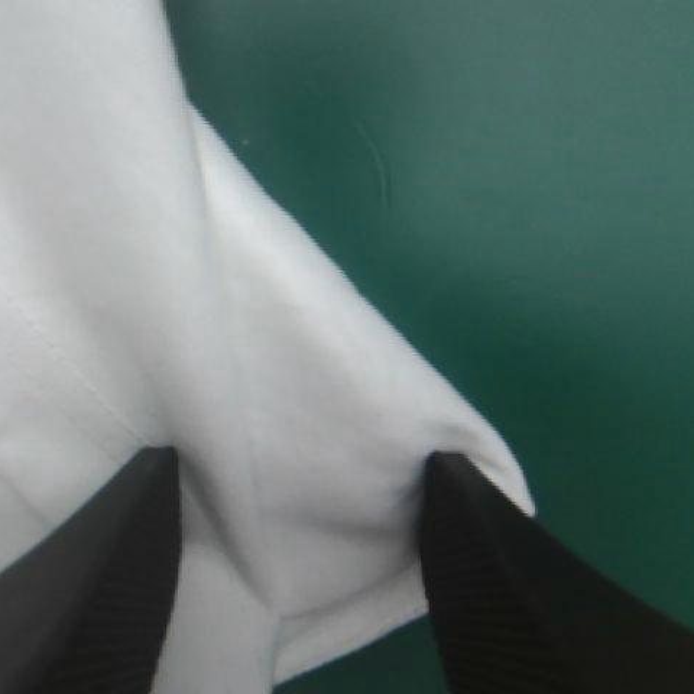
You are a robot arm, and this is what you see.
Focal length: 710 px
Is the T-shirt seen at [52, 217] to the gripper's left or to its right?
left
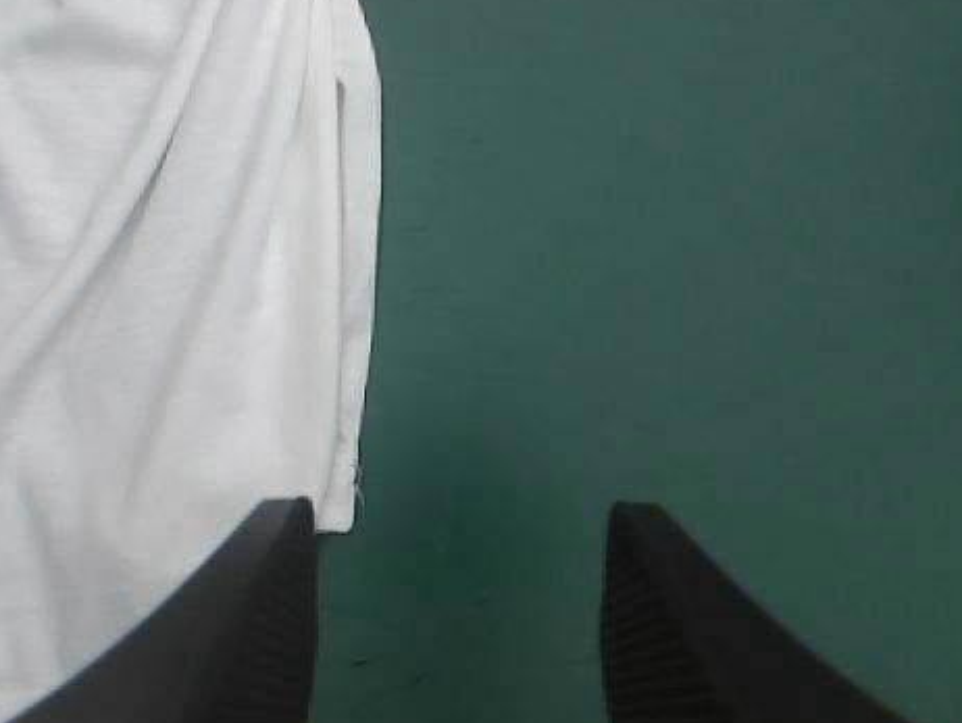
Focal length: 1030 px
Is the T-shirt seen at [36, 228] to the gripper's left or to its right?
left
